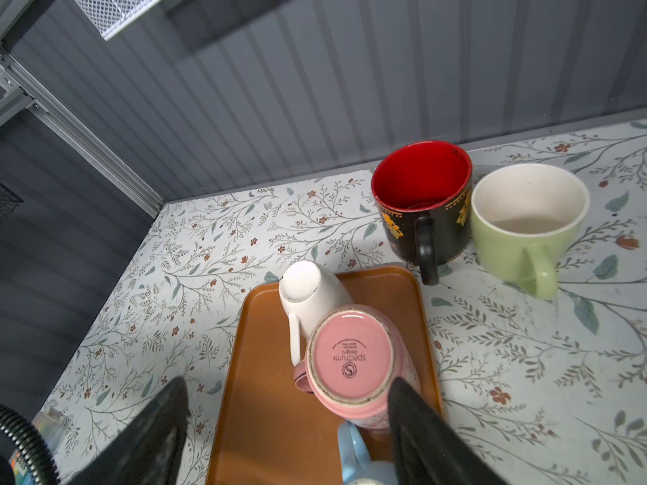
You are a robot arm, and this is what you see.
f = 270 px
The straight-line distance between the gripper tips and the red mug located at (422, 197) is 361mm.
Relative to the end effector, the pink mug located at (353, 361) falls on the right.
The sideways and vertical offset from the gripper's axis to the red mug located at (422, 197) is 194mm to the right and 39mm down.
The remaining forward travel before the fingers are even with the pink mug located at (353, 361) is 96mm.
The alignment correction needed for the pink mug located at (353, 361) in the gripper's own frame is 56mm to the right and 101mm down.
